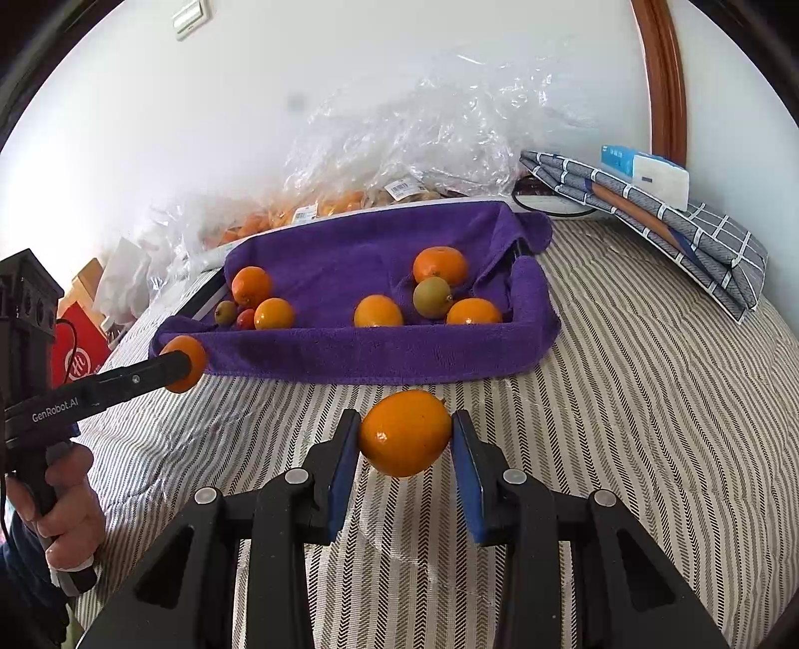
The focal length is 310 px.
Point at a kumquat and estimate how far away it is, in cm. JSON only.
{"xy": [406, 432], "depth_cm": 10.6}
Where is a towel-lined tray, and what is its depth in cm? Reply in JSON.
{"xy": [380, 355], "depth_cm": 17.4}
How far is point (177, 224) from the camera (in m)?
0.338
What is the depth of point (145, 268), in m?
0.485
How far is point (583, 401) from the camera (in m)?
0.147
